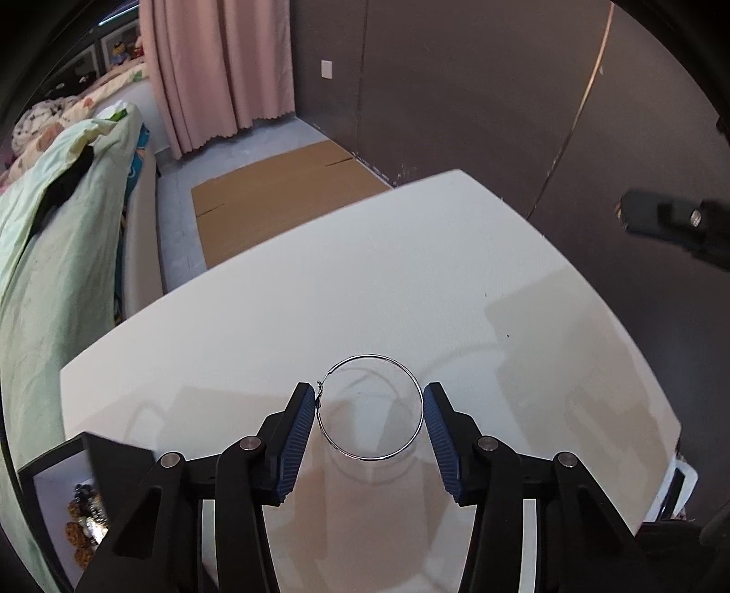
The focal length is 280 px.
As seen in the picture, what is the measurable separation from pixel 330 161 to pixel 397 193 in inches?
37.55

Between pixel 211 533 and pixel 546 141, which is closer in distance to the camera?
pixel 211 533

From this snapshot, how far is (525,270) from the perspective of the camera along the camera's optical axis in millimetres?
191

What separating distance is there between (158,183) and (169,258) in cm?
63.7

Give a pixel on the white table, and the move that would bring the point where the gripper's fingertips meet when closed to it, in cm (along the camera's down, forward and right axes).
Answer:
(319, 283), offset (-5.6, 4.6, -3.0)

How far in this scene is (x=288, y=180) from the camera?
0.934 m

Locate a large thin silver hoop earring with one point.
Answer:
[420,402]

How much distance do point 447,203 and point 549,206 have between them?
42.4 centimetres

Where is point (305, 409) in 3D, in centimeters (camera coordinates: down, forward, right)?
(3.5, 10.1, -2.3)

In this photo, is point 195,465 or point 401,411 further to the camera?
point 401,411

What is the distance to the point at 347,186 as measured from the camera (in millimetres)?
916

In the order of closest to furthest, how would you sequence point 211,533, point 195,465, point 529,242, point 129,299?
point 195,465, point 211,533, point 529,242, point 129,299

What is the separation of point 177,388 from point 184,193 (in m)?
1.162

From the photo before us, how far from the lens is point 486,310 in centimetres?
17.3

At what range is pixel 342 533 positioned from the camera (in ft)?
0.353

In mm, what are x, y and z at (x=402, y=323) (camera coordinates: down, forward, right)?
(4, 166, 21)

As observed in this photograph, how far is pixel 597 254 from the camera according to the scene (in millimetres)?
413

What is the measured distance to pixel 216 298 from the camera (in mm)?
168

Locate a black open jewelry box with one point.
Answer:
(68, 492)

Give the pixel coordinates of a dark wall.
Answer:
(502,91)

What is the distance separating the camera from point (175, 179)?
972 millimetres
